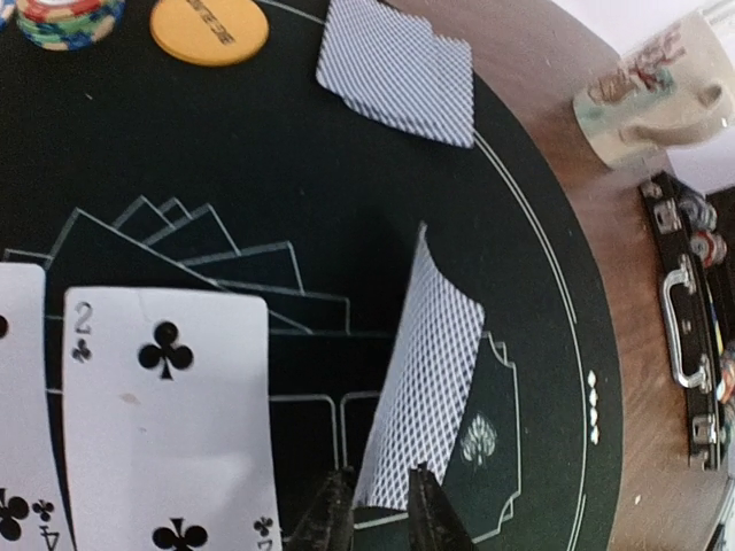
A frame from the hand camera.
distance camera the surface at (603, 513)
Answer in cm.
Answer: 17.6 centimetres
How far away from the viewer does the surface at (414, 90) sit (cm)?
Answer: 16.2 centimetres
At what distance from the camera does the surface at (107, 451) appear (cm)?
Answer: 7.9 centimetres
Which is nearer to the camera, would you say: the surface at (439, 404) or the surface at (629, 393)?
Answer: the surface at (439, 404)
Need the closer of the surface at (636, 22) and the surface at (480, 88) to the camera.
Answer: the surface at (480, 88)
